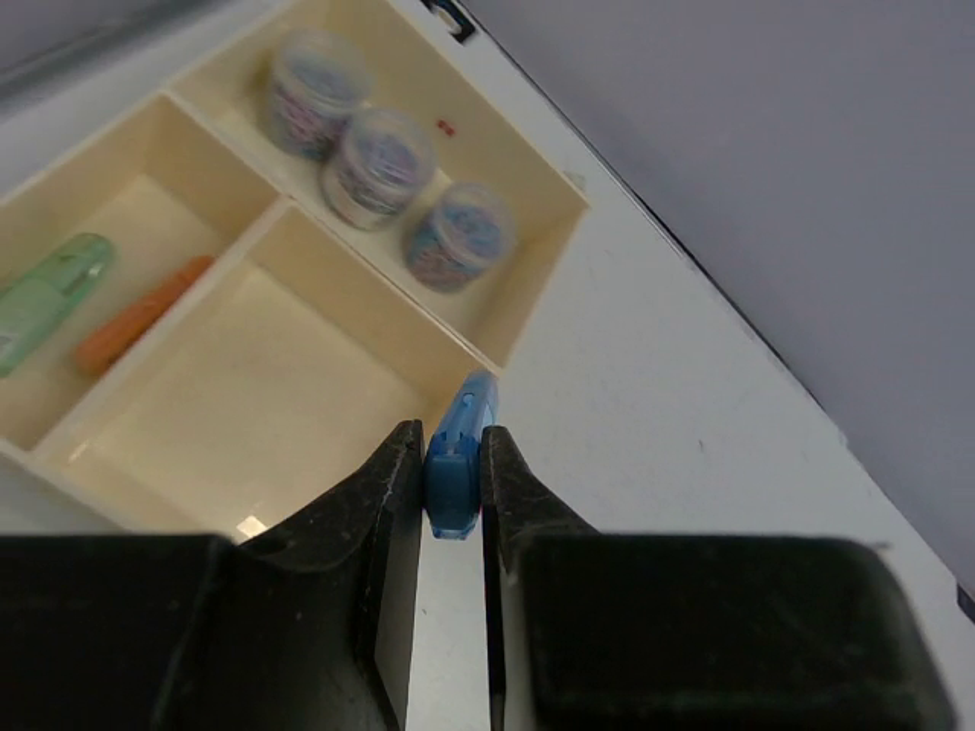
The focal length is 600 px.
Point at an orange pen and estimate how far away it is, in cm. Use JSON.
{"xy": [119, 334], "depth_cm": 27.4}
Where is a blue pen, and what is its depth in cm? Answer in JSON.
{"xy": [451, 468], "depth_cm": 12.3}
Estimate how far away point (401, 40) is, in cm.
38.9
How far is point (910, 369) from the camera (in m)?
0.631
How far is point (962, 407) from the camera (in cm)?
63.2
